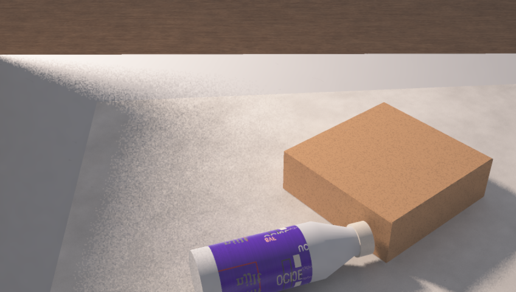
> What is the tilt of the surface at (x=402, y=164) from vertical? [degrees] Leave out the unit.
90
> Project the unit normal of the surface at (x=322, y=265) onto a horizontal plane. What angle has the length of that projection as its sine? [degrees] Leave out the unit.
76
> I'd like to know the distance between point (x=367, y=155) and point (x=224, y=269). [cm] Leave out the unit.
20.1
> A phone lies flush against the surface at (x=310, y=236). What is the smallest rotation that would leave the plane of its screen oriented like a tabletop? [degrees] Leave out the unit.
14
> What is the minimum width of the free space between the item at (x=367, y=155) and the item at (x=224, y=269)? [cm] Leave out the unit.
0.5
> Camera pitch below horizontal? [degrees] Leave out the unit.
35
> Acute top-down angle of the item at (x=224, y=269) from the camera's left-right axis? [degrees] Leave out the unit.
19
